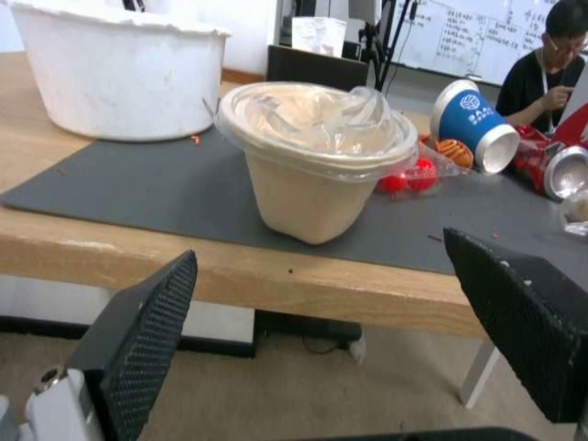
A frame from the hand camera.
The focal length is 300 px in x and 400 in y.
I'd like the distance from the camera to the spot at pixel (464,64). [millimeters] Around 2492 mm.
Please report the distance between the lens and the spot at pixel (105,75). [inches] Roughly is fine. Around 11 in.
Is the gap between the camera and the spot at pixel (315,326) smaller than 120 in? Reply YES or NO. YES
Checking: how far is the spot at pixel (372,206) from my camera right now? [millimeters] Maybe 279 mm.
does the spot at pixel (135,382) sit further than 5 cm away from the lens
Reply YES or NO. YES
